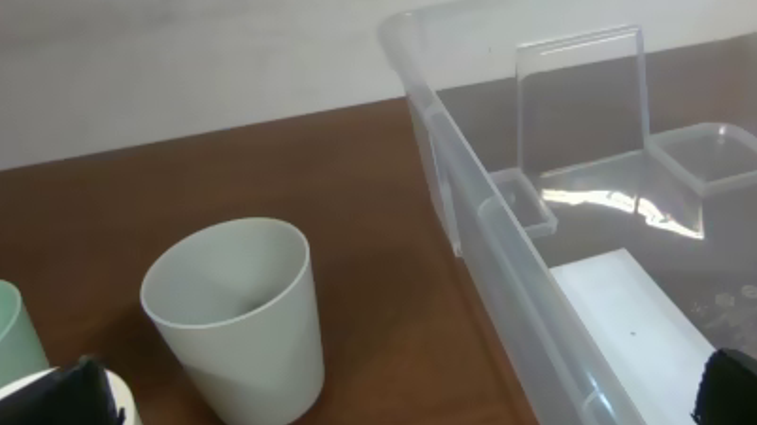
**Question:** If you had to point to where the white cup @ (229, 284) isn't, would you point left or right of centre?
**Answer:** right

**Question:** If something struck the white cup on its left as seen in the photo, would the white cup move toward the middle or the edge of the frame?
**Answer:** the middle

